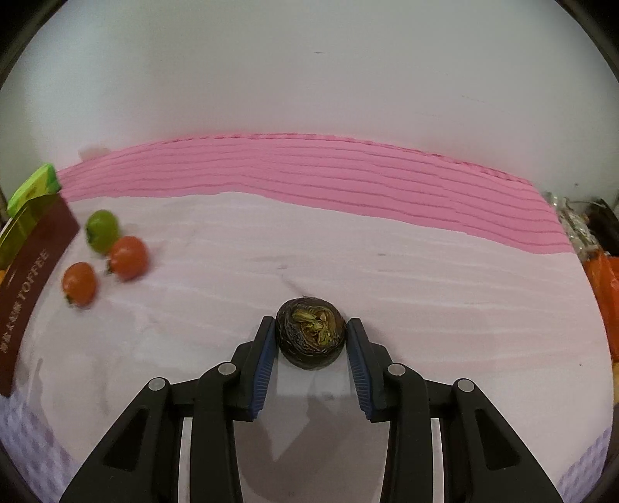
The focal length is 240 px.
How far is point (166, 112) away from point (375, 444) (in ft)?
1.461

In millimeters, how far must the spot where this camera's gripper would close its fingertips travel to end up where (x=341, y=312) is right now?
20

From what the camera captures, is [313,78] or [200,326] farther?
[313,78]

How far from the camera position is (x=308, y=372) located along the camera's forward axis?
0.374 feet

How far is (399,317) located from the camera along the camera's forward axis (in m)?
0.137

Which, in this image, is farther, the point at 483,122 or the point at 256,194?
the point at 483,122

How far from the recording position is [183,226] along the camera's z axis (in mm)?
175

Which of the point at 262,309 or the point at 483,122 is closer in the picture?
the point at 262,309

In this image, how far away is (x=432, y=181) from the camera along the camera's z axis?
0.781ft

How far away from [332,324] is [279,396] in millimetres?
46

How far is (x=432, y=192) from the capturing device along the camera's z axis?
22.6cm

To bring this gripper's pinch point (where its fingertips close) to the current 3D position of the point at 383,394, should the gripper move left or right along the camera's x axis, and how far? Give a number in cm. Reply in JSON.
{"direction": "right", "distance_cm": 2.3}

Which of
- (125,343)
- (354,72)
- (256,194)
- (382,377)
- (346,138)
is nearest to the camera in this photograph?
(382,377)

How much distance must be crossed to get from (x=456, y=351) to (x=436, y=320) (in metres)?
0.025

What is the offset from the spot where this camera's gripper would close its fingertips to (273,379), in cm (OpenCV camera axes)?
(-2.0, 2.4, -1.9)

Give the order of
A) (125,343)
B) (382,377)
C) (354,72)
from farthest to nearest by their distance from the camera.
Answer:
(354,72) → (125,343) → (382,377)

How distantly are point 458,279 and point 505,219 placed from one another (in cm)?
14.6

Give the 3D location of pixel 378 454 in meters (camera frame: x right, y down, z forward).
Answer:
(0.033, 0.095, 0.086)

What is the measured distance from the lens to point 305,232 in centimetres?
17.7

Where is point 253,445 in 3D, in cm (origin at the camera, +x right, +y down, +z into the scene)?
(-2.8, 8.8, 8.7)

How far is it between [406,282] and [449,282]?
38 millimetres

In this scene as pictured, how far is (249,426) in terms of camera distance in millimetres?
93

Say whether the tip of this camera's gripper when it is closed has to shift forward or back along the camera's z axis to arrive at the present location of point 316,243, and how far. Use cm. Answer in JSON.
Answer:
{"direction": "forward", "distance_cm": 4.2}

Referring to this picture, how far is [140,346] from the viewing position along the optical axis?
11.0 centimetres

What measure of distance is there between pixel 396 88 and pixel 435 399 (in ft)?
1.066

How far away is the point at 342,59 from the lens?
21.3 centimetres

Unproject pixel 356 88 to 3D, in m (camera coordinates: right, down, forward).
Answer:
(0.057, -0.221, 0.241)
